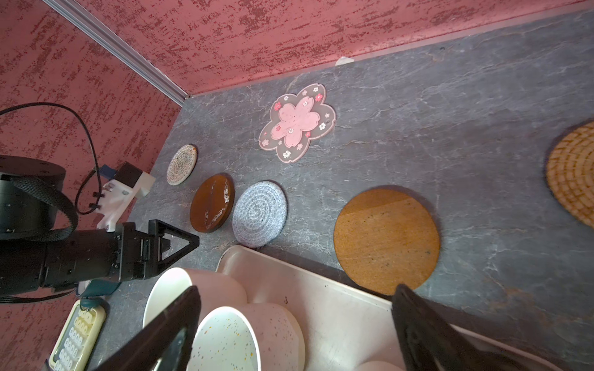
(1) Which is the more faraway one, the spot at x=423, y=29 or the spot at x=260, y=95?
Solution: the spot at x=260, y=95
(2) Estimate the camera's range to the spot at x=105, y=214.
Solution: 28.1 cm
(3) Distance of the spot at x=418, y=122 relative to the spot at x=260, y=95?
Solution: 33.1 cm
